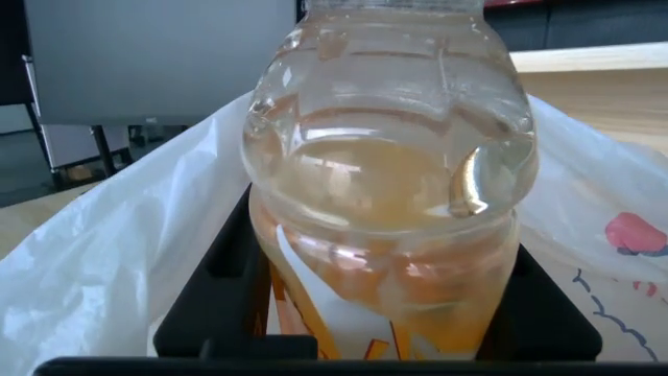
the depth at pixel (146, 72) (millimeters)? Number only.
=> 492
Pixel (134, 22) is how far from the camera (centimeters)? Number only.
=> 47.6
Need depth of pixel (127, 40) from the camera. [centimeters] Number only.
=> 48.5
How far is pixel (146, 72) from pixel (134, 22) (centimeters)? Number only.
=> 6.8
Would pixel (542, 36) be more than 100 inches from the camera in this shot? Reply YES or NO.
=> NO.
